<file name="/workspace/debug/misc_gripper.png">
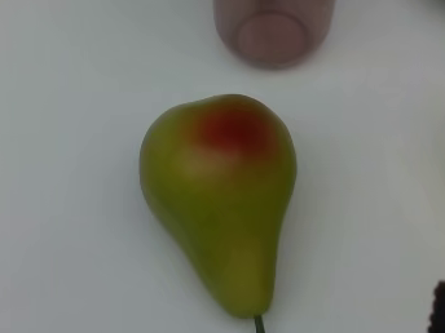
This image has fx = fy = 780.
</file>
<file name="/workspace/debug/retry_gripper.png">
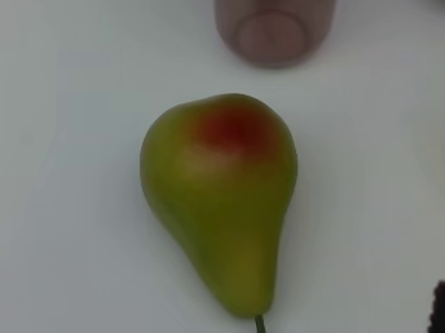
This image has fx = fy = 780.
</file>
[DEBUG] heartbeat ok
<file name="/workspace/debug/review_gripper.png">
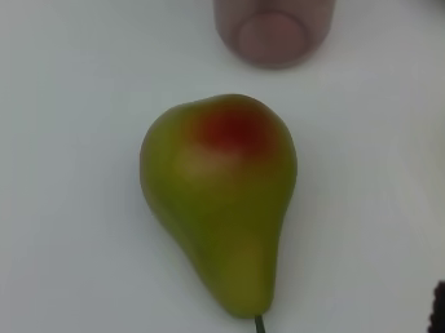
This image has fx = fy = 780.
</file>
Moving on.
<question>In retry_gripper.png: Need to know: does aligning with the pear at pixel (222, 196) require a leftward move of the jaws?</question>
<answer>Nope</answer>
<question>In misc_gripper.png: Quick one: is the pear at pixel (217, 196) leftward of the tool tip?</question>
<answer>Nope</answer>
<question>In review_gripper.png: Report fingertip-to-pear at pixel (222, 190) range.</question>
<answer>The distance separating the pear at pixel (222, 190) from the fingertips is 21.1 centimetres.</answer>
